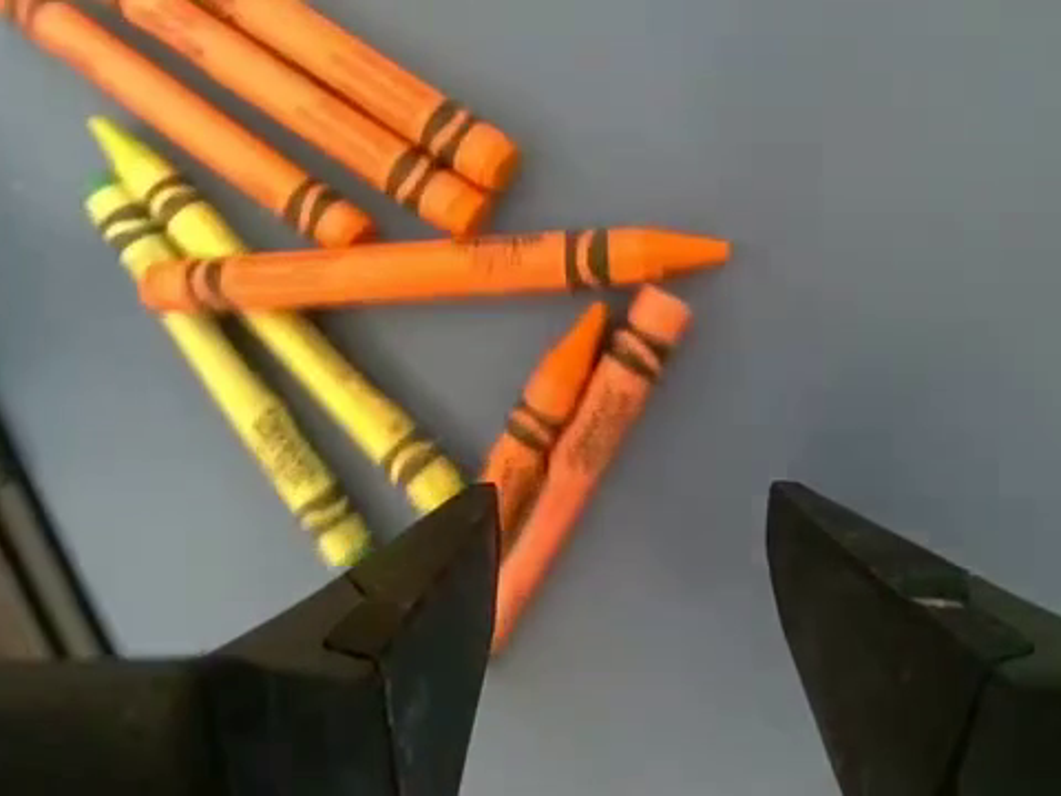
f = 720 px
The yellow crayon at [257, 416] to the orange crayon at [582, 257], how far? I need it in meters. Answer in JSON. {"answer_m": 0.064}
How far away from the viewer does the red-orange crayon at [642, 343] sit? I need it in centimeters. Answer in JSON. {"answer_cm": 11.0}
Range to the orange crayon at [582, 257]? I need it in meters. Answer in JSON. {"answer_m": 0.108}
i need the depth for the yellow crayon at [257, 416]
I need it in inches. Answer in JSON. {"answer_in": 5.0}
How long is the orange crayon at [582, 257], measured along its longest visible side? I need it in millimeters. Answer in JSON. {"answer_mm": 98}
